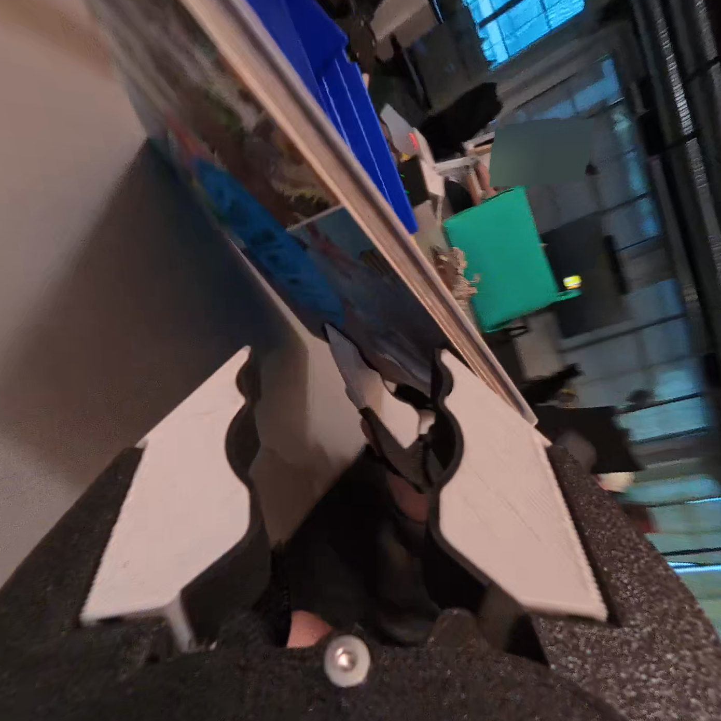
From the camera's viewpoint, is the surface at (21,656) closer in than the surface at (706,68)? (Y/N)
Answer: Y
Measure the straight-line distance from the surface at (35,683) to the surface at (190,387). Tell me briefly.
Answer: Just about 26.4 cm.
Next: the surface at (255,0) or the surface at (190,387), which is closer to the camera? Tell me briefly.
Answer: The surface at (190,387) is nearer.
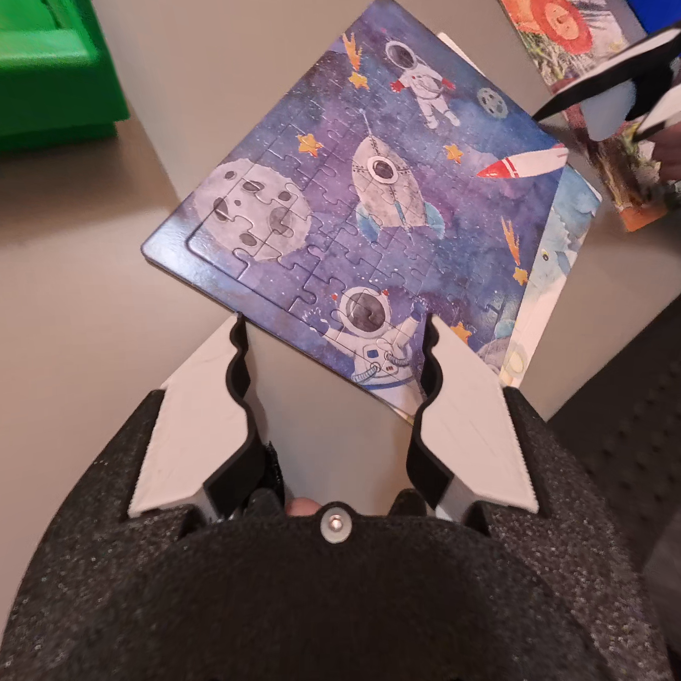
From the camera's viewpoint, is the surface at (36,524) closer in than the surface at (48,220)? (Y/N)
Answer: Y
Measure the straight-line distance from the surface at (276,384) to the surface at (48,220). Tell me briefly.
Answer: Just about 13.1 cm.
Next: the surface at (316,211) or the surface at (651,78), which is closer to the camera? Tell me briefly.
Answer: The surface at (316,211) is nearer.
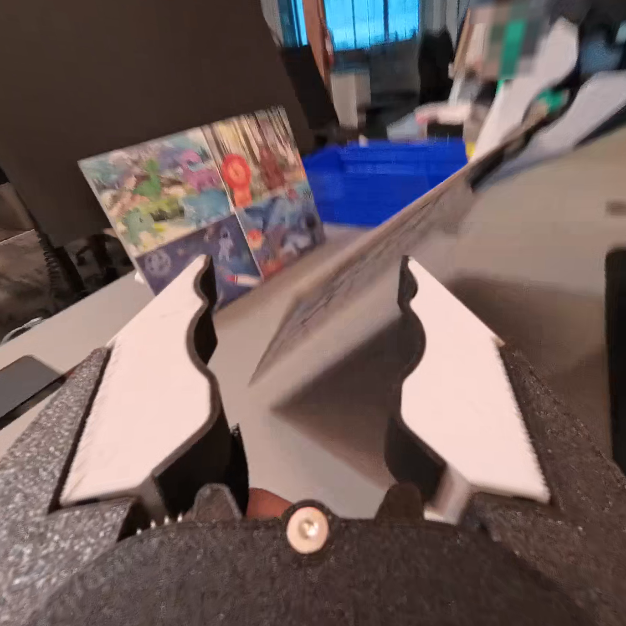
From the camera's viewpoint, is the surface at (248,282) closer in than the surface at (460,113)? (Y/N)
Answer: Y
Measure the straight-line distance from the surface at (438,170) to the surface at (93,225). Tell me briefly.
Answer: Just about 59.8 cm.
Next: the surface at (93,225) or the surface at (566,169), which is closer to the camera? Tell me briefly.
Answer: The surface at (93,225) is nearer.
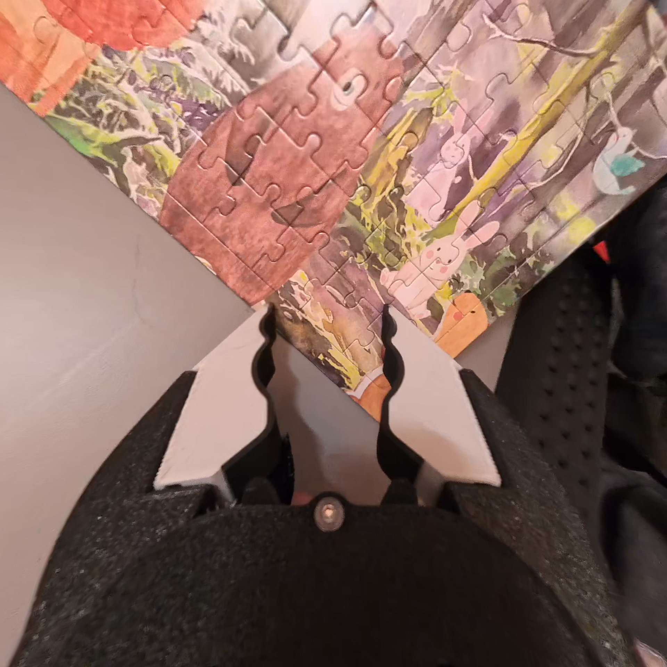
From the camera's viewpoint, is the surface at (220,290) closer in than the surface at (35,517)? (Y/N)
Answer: N
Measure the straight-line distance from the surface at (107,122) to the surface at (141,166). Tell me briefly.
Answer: Just about 2.3 cm.
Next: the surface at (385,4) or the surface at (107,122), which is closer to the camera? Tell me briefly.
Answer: The surface at (385,4) is nearer.
